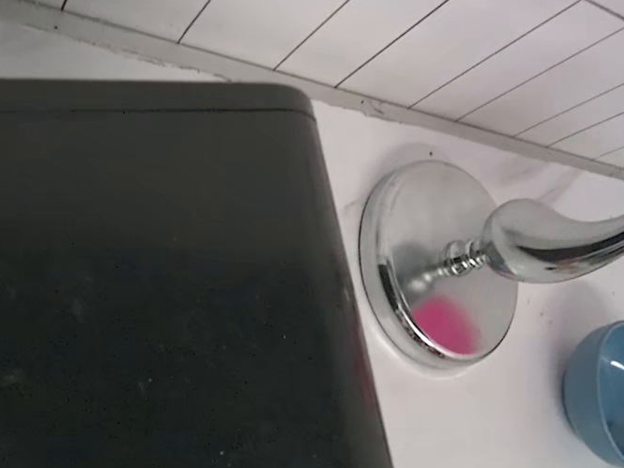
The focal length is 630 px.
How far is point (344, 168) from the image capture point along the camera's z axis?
492mm

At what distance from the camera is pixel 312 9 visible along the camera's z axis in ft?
1.363

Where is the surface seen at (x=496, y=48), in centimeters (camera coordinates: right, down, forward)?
(12.7, -12.1, 49.1)

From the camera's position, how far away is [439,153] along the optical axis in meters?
0.569

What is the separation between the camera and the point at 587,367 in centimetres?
57.1

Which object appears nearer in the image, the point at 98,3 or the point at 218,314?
the point at 218,314

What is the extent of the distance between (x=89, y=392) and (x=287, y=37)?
0.331 metres

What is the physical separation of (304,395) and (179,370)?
0.143ft

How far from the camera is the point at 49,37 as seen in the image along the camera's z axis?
1.204ft

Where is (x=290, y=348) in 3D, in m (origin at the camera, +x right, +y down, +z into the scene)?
(-0.007, 0.034, 0.195)

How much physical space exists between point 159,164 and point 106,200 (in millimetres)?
21

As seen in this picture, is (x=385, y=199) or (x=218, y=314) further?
(x=385, y=199)

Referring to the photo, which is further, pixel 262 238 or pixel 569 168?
pixel 569 168

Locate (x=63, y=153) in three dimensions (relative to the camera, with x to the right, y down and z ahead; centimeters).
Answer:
(-6.8, -2.0, 16.4)

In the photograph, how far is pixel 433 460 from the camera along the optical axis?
47.3 cm

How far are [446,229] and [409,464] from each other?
176mm

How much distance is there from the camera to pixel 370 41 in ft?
1.499

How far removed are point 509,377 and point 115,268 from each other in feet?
1.497

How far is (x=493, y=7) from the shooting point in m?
0.443

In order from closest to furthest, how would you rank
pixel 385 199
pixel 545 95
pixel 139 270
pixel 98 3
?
pixel 139 270 < pixel 98 3 < pixel 385 199 < pixel 545 95

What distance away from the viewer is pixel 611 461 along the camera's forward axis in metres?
0.550

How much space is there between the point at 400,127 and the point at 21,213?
1.393 feet

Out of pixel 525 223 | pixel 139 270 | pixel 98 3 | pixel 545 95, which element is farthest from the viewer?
pixel 545 95
